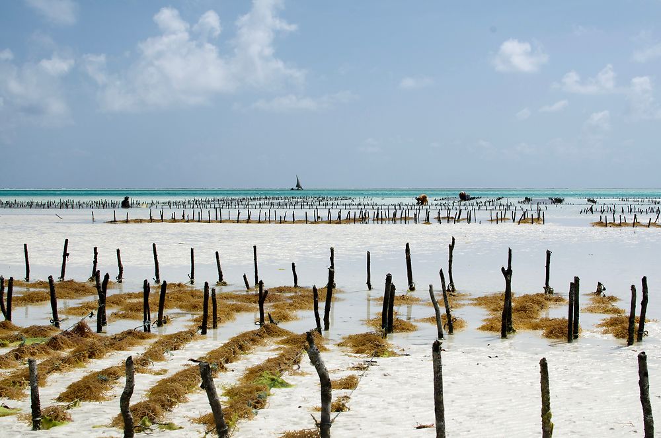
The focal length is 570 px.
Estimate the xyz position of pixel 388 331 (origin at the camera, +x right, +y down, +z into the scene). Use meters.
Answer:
(1.20, 2.32, 11.80)

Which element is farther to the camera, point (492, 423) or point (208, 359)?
point (208, 359)

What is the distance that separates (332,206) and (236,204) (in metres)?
14.1

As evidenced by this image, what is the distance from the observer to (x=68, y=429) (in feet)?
22.1

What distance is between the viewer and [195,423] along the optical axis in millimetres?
7020

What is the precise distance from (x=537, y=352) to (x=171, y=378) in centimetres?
639

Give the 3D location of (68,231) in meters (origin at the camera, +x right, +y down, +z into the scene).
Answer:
(-17.06, 0.84, 37.38)

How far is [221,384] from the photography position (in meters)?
8.51

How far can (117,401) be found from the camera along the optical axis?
25.4ft

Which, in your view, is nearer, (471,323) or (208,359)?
(208,359)

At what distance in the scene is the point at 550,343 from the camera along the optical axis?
11008 mm

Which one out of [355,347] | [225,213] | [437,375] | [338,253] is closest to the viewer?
[437,375]

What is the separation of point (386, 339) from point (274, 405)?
4079mm

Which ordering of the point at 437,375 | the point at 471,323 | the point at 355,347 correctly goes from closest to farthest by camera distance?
the point at 437,375, the point at 355,347, the point at 471,323

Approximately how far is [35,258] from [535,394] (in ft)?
72.5

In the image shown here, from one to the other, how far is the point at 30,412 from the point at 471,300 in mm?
10997

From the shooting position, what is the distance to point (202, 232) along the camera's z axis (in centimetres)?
3728

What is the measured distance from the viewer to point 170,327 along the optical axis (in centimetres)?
1249

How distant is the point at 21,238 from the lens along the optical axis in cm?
3212

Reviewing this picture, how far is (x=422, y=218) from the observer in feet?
176

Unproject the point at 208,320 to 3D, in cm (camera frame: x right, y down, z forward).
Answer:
(-272, 227, 1282)

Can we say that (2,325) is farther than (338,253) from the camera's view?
No

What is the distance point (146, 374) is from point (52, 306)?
4618mm
